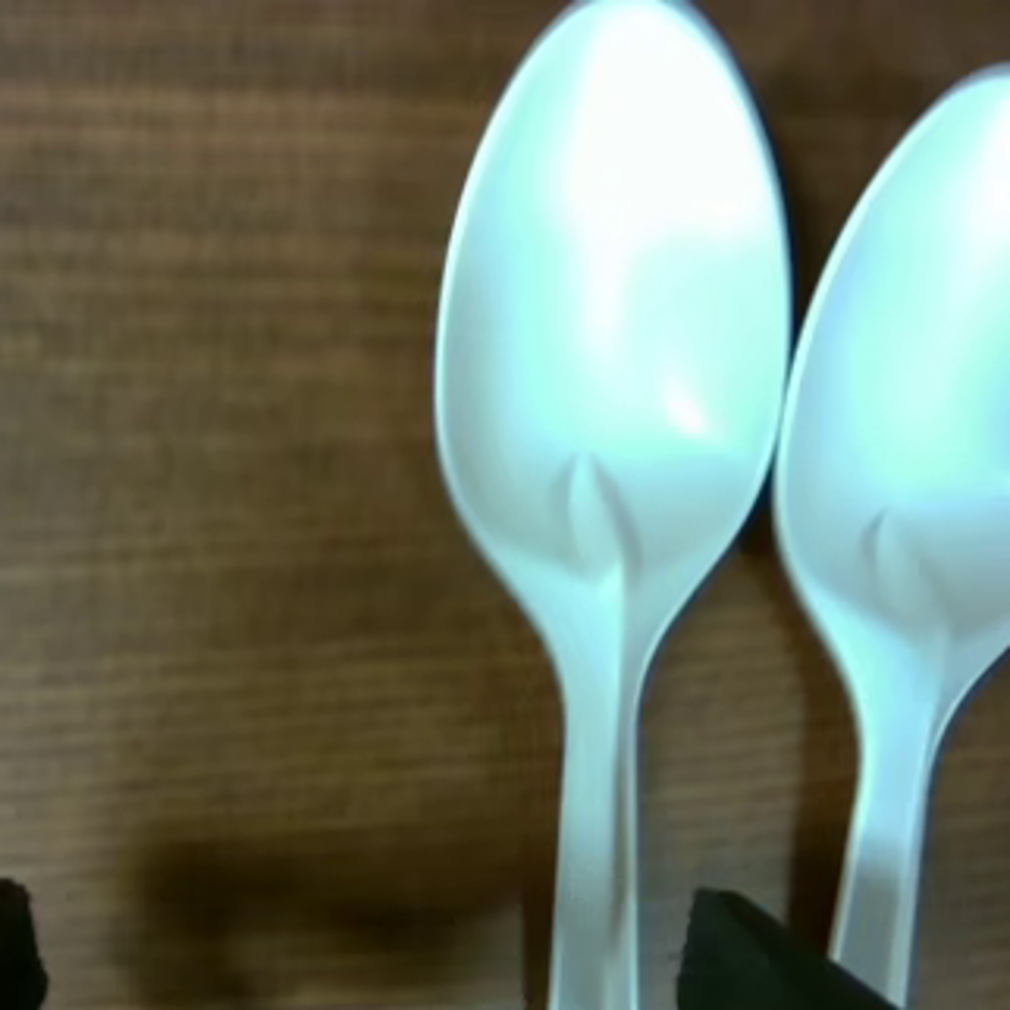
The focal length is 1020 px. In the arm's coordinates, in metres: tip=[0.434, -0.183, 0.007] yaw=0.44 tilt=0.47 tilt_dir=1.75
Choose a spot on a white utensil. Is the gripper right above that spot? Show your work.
White utensil: at (964, 365)
Spot straight below the gripper: (336, 882)
Gap right in the image: about 0.063 m
Gap up in the image: about 0.057 m
Image right, in the arm's axes = (cos(yaw), sin(yaw)) = (cos(0.44), sin(0.44)) = (0.905, 0.426)
Image up, in the arm's axes = (-sin(yaw), cos(yaw)) = (-0.426, 0.905)
Move = gap right * image right + gap up * image up = 0.063 * (0.905, 0.426) + 0.057 * (-0.426, 0.905) = (0.033, 0.078) m
Target = tip + move = (0.434, -0.183) + (0.033, 0.078) = (0.467, -0.105) m
Length of the move = sqrt(0.033^2 + 0.078^2) = 0.085 m
Lined up (within 0.02 m)? 0.085 >= 0.02, so no
